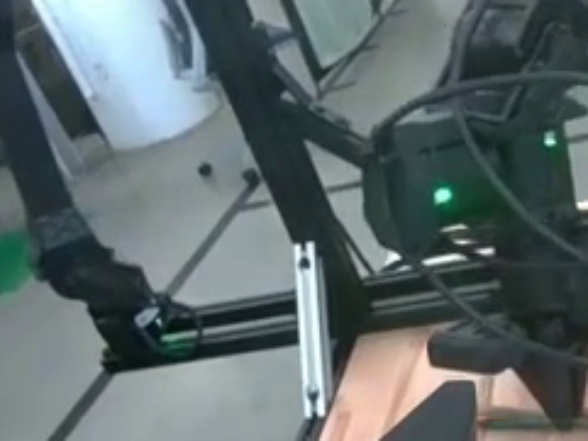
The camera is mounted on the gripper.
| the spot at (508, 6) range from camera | 43.9 centimeters |
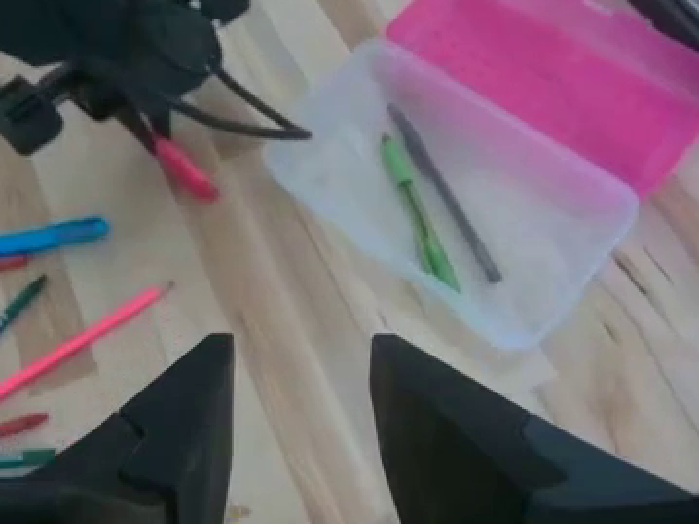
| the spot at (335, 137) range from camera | 46.9 centimeters |
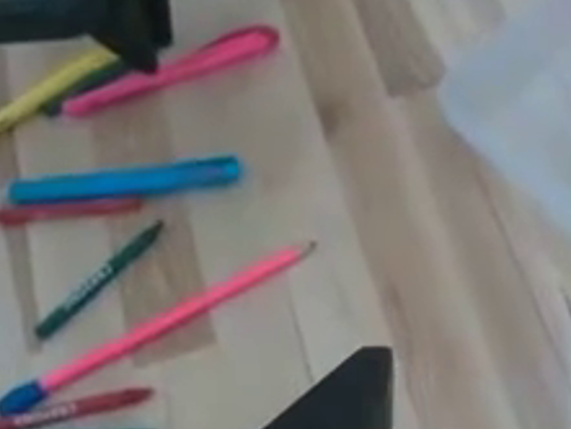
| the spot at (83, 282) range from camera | 48.0 centimeters |
